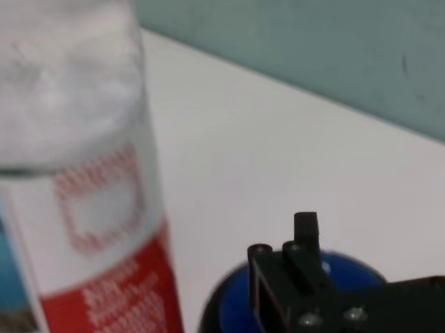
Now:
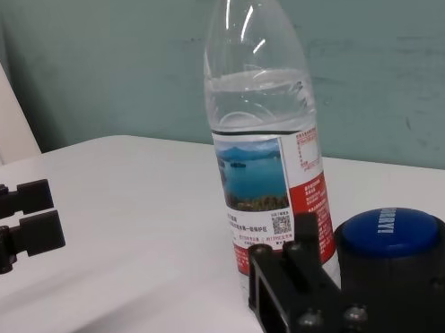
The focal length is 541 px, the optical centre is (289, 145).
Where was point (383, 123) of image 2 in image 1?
[373, 55]
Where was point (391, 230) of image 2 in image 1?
hidden
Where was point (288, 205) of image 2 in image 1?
[37, 328]
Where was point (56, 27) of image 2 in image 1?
out of view
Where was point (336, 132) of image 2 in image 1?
[309, 53]
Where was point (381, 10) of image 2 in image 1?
out of view
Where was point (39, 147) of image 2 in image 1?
out of view
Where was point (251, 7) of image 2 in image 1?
out of view
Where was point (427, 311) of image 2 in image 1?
on the gripper
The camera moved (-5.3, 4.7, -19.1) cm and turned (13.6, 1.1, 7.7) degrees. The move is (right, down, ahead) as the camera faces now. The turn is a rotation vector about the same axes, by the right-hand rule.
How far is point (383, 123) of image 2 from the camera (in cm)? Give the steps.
Same point in image 1: (373, 55)
Lens distortion: small
Corrected for the turn = (373, 55) rotated by (-13.6, -1.1, -7.7) degrees = (357, 174)
Shift in y = 174 − 123 = 51 px
Pixels from centre = 174 − 145 = 29 px
Depth = (focal length × move down − pixels from centre × move ahead) / shift = (541 × 4.7 − 29 × (-19.1)) / 51 = (2542.7 − (-553.9)) / 51 = 3096.6 / 51 = 60.7 cm
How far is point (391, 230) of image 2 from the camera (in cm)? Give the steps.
Same point in image 1: hidden, so can't triangulate
Depth by eye ≈ 35.9 cm
